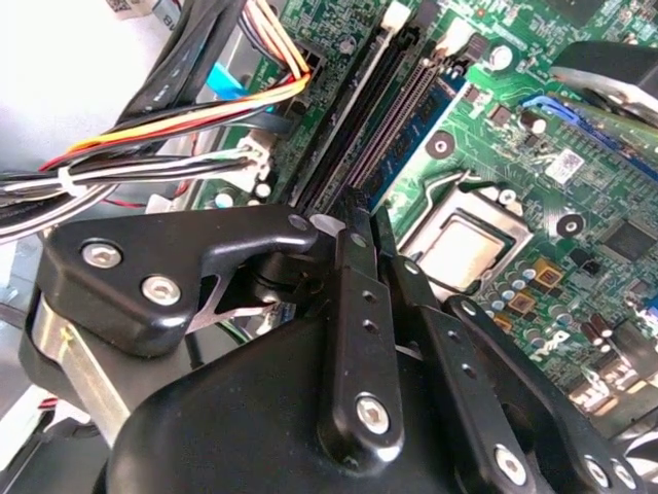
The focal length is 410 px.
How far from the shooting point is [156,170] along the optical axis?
0.129m

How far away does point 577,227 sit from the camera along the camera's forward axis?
0.189m

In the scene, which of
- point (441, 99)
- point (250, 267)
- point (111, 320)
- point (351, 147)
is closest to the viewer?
point (111, 320)

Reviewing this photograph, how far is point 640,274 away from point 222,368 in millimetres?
218

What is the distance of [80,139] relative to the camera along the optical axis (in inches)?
7.49

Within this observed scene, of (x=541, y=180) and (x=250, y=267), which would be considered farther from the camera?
(x=541, y=180)

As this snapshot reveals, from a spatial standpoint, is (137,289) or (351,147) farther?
(351,147)

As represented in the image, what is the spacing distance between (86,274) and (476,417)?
73 mm

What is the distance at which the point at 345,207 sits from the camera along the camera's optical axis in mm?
152

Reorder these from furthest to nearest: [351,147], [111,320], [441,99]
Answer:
[351,147] → [441,99] → [111,320]

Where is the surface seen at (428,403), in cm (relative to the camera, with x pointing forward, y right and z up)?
(8.3, 2.0, -3.3)

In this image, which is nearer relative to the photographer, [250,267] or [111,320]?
[111,320]

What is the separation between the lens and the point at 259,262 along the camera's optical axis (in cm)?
11.1

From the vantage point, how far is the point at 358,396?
0.069 metres

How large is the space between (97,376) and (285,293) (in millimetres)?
54

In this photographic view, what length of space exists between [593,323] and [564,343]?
0.065 feet

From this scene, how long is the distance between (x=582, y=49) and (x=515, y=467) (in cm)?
11.6

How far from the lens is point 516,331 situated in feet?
0.730

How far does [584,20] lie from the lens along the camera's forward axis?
0.146 metres

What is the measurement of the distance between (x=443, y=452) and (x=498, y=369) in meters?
0.037

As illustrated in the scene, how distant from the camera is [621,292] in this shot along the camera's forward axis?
207 millimetres

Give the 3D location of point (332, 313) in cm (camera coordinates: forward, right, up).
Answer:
(9.1, 0.1, -1.6)

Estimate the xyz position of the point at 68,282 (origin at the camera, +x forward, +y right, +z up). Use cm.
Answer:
(6.8, -4.4, -0.7)
